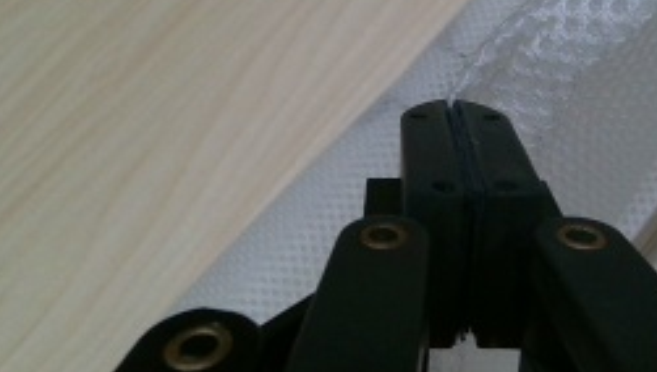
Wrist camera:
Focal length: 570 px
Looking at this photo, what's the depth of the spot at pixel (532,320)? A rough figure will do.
3 inches.
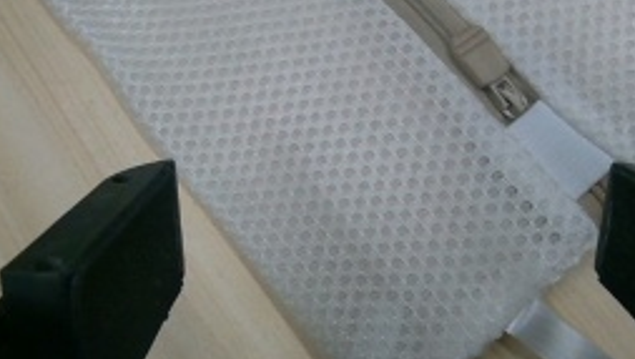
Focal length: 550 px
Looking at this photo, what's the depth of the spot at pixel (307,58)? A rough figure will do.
6 inches.
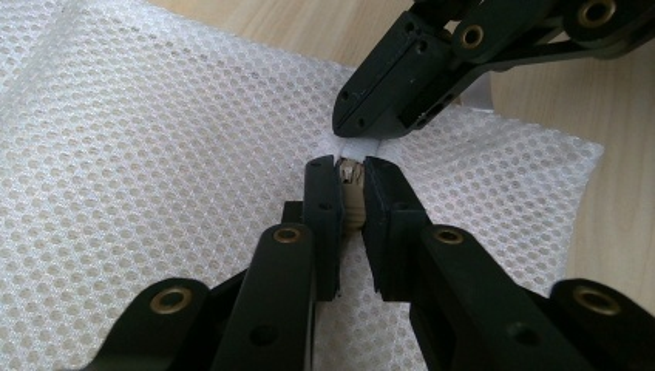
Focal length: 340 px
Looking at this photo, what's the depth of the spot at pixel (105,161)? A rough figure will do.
4 inches.
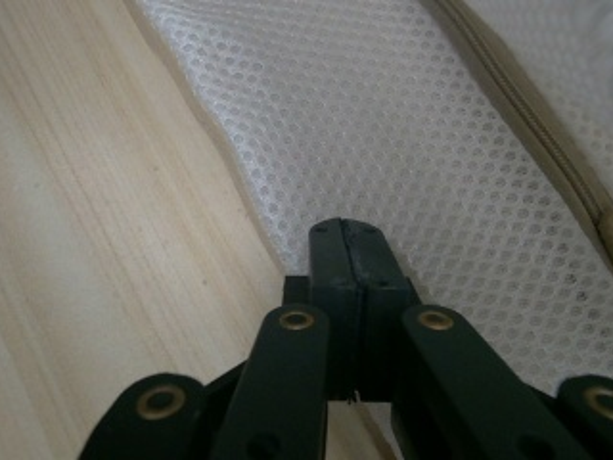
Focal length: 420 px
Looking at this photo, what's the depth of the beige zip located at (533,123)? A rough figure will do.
4 inches.
